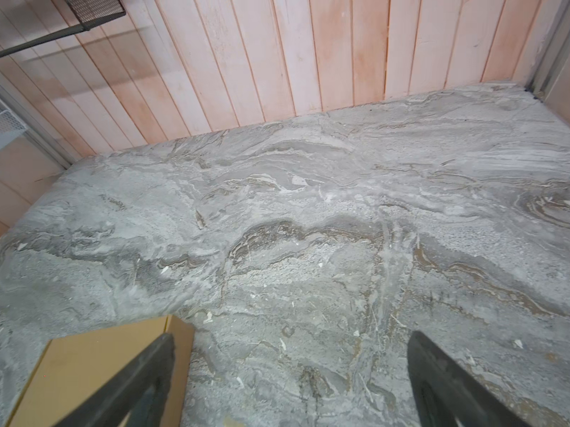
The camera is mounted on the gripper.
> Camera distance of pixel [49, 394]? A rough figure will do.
243 millimetres
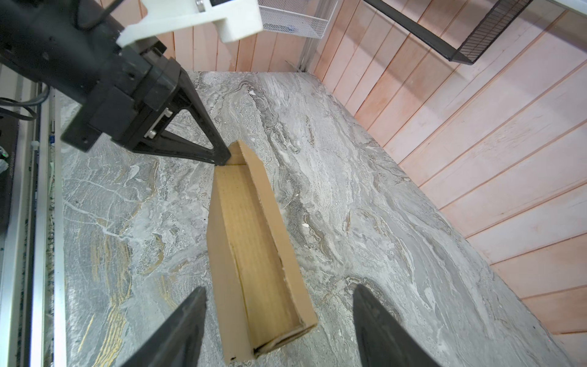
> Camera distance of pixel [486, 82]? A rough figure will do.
420 millimetres
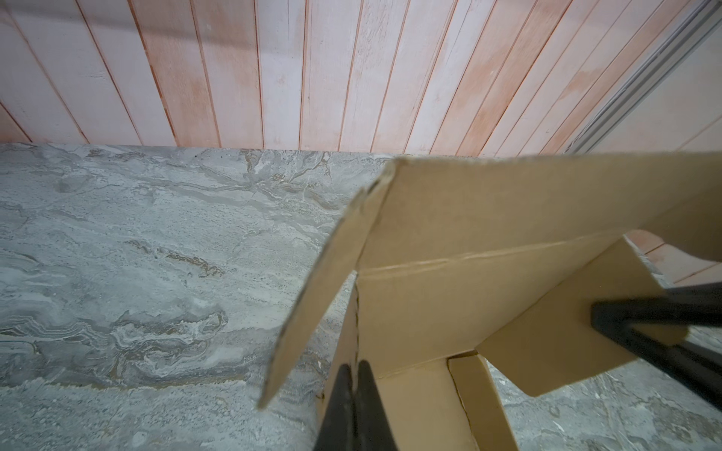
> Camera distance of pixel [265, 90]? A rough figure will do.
399 millimetres
